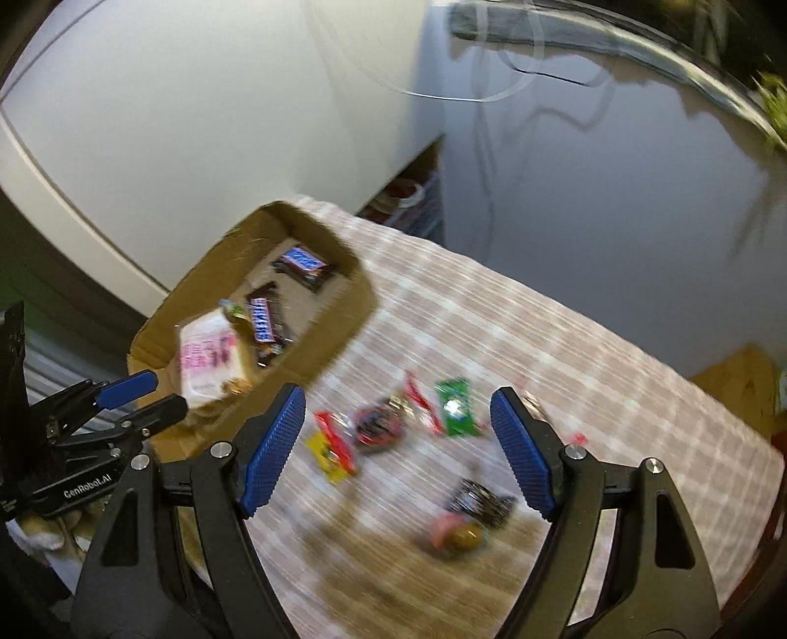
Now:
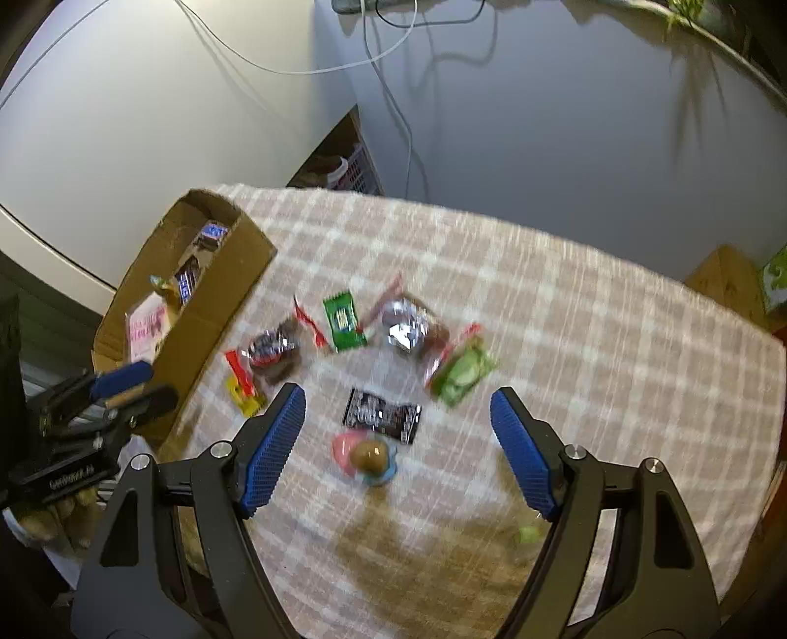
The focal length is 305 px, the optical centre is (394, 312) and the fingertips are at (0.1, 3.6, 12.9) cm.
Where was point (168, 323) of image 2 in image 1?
[238, 359]
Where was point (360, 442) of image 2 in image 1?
[456, 524]
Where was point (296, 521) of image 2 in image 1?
[372, 583]
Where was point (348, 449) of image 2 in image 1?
[446, 530]
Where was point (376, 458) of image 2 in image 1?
[468, 539]
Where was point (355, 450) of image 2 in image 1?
[452, 531]
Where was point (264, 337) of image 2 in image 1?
[375, 414]
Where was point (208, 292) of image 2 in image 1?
[308, 346]
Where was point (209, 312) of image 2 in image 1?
[299, 365]
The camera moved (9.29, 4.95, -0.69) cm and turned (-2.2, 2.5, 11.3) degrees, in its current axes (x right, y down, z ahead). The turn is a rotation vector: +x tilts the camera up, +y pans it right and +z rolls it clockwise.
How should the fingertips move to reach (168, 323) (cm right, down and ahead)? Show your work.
Same point in image 1: (238, 359)
Lens distortion: too large to triangulate
Estimated depth ≈ 25.3 cm
Right of the camera ≈ -23.6 cm
Down from the camera ≈ 1.1 cm
Offset = (right, down, depth) - fingertips = (-23.6, 1.1, 25.3) - (0.1, 3.6, 12.9) = (-23.7, -2.5, 12.4) cm
Is that point where the fingertips would close? no
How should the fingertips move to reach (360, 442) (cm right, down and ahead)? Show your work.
Same point in image 1: (456, 524)
Lens distortion: too large to triangulate
Estimated depth ≈ 19.6 cm
Right of the camera ≈ -2.4 cm
Down from the camera ≈ 9.0 cm
Offset = (right, down, depth) - fingertips = (-2.4, 9.0, 19.6) - (0.1, 3.6, 12.9) = (-2.5, 5.4, 6.7) cm
Is that point where the fingertips would close? no
